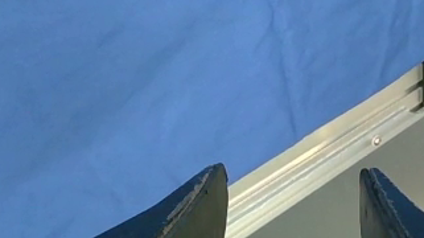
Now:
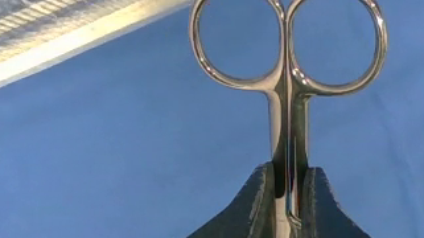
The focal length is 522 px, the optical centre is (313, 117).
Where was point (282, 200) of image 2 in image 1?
on the gripper
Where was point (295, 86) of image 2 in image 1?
moved
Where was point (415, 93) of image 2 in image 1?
out of view
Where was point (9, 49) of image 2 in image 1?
out of view
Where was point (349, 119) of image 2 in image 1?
out of view
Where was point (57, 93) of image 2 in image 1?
out of view
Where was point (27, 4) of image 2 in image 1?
out of view
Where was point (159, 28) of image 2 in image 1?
out of view
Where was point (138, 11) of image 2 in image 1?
out of view
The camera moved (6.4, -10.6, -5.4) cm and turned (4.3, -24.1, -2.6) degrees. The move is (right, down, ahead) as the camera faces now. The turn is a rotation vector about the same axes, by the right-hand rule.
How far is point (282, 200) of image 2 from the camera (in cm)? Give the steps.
In image 1: it moves with the camera, so can't triangulate
Depth by eye ≈ 11.2 cm
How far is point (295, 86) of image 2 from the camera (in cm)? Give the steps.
In image 1: it moved, so can't triangulate
Depth by eye ≈ 13.4 cm
